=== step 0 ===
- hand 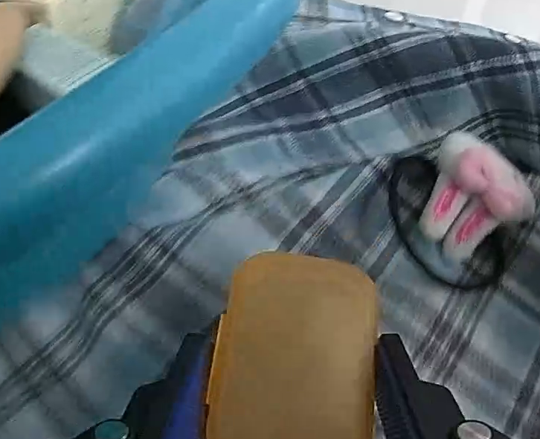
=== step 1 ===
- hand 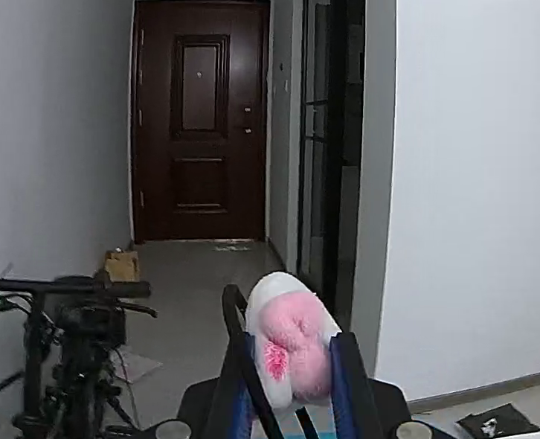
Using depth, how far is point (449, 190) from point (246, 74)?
about 280.7 centimeters
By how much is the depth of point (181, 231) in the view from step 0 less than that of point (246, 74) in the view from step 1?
372.1 centimeters
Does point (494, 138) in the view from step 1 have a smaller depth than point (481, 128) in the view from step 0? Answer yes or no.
no
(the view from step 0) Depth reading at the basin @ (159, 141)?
about 7.4 centimeters
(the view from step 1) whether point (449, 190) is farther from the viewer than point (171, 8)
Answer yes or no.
no
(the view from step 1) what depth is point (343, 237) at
about 243.2 centimeters
